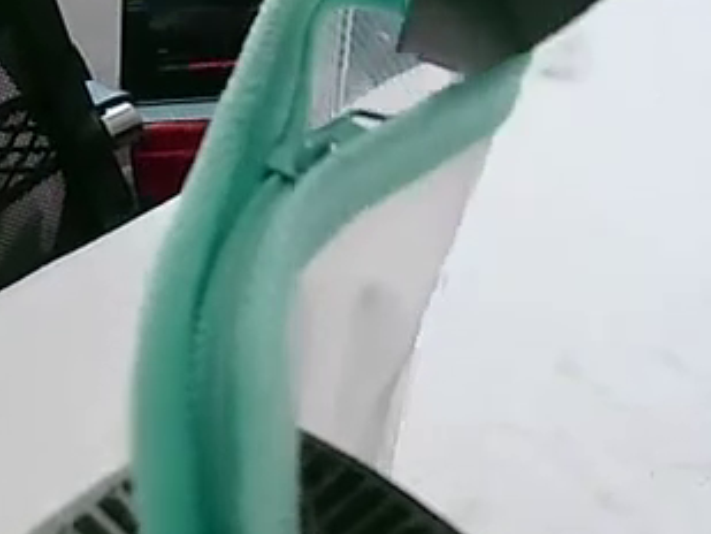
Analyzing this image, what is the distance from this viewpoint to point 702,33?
1.788 ft

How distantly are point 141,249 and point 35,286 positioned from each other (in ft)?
0.173

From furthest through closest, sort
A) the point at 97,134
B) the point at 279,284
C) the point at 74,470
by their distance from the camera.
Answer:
1. the point at 97,134
2. the point at 74,470
3. the point at 279,284

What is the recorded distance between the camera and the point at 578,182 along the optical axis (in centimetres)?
45.9

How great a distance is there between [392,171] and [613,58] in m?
0.446

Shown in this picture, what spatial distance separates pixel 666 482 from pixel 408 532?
0.230 metres

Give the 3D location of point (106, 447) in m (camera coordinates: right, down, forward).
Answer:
(-0.092, 0.067, 0.383)

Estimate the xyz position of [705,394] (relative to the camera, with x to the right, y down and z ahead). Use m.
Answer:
(0.113, 0.041, 0.345)

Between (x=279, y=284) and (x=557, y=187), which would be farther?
(x=557, y=187)

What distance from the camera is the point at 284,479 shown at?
0.111 metres

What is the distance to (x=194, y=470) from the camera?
108mm

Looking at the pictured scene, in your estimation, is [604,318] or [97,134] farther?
[97,134]

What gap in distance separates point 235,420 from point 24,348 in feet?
1.190

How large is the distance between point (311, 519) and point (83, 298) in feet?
1.231

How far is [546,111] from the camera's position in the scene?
51.6cm

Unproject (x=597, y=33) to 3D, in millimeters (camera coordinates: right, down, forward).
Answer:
(131, -127, 572)

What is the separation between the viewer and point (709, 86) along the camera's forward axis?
0.501 metres

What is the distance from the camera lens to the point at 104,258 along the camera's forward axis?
0.492m

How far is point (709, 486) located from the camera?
315 millimetres

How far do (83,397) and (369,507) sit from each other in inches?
12.45

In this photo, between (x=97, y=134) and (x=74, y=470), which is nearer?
(x=74, y=470)

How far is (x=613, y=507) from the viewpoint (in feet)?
1.036

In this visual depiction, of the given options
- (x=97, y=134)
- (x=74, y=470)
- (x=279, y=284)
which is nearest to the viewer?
(x=279, y=284)
